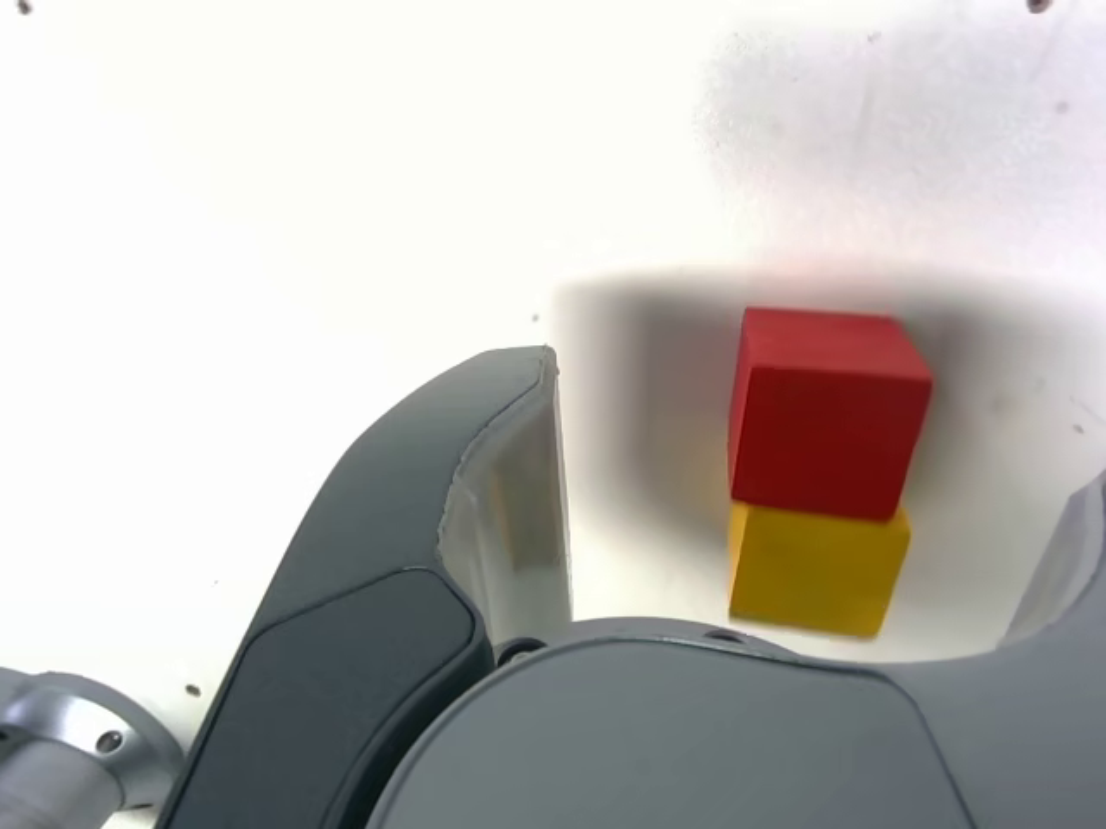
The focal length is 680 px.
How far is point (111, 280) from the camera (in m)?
0.234
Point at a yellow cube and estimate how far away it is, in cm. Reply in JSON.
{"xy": [813, 570], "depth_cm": 17.7}
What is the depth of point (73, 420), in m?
0.272
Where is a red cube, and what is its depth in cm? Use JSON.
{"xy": [832, 387], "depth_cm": 15.3}
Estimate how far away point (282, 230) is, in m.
0.209
